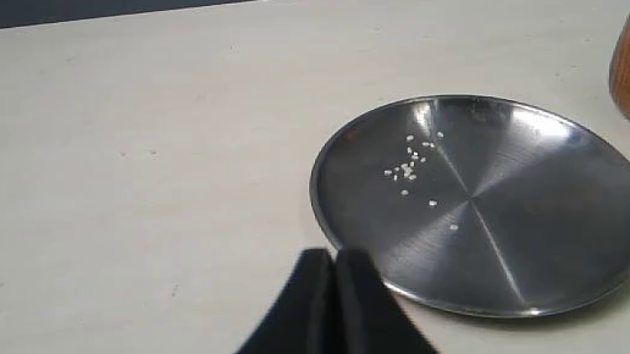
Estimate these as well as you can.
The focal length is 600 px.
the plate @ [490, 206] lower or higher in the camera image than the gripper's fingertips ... higher
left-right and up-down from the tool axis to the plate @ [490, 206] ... right by 9.9 cm; down by 10.0 cm
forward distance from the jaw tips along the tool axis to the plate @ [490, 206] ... 23.1 cm
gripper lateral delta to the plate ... right by 9.9 cm
